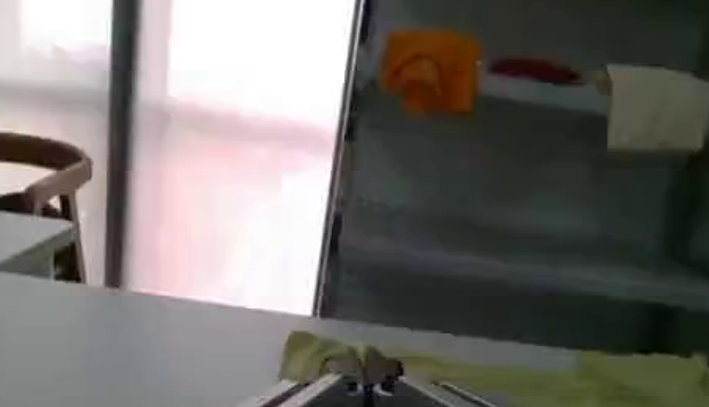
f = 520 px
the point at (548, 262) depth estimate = 1.13 m
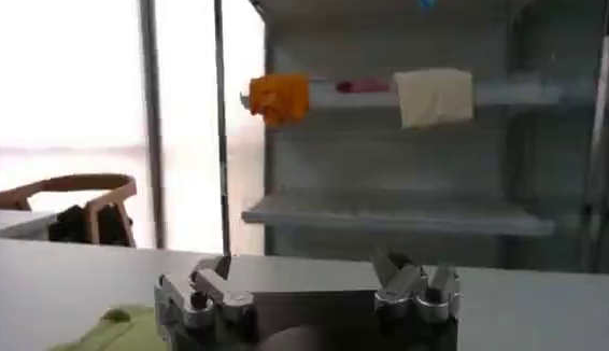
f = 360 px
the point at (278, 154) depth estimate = 1.48 m
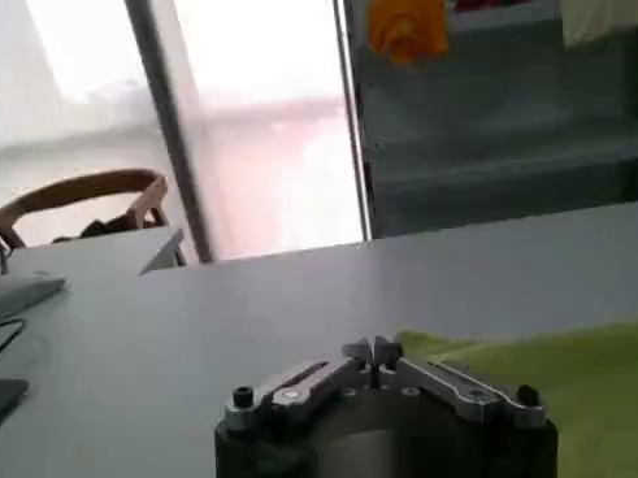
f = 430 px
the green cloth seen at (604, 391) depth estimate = 0.28 m
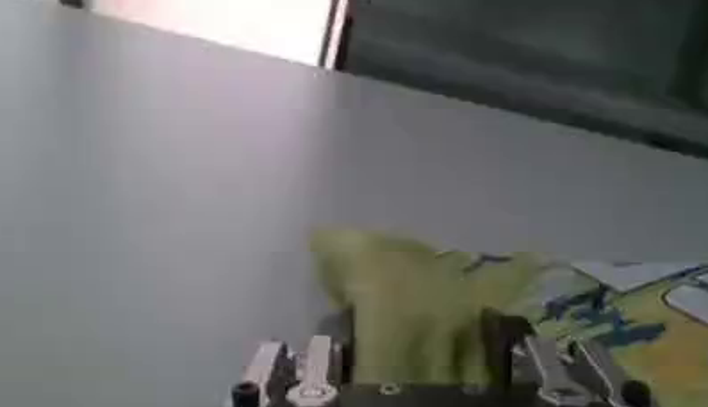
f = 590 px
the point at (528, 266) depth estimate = 0.28 m
